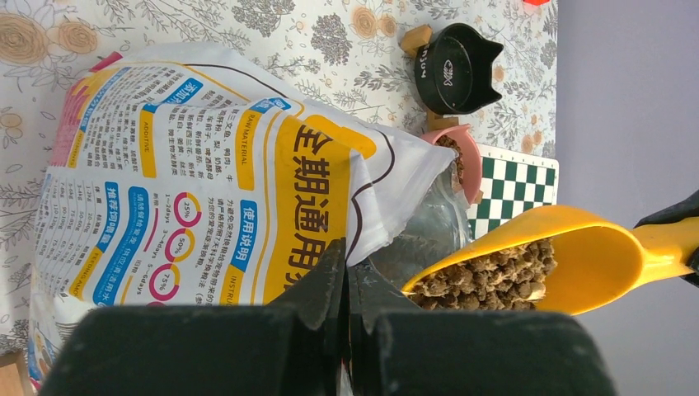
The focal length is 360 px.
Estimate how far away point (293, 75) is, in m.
0.421
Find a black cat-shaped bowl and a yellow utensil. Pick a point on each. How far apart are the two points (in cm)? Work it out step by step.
Black cat-shaped bowl: pixel (455, 59), depth ≈ 53.5 cm
Yellow utensil: pixel (612, 257), depth ≈ 17.0 cm
Gap in the image plane ≈ 24.4 cm
Depth gap = 53.5 − 17.0 = 36.5 cm
Distance = √(gap in the image plane² + depth gap²) = √(24.4² + 36.5²) = 43.9 cm
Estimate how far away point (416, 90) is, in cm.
53.0
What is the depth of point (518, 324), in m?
0.033
